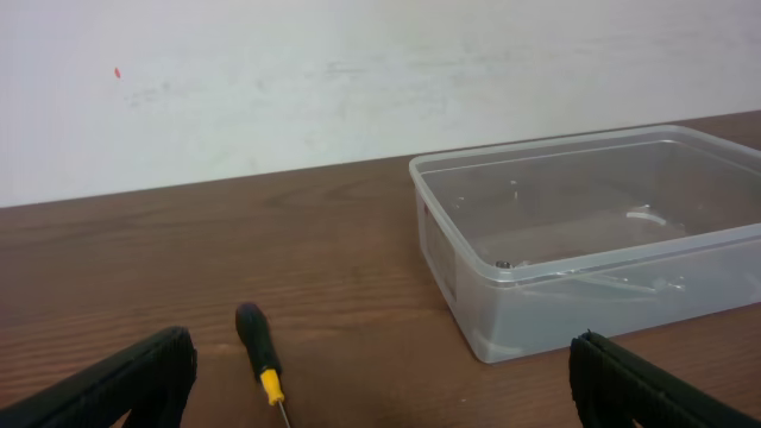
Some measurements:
**Looking at this frame, how far are the fingertips from the container at (590, 231)? Tell me briefly.**
Approximately 0.398 m.

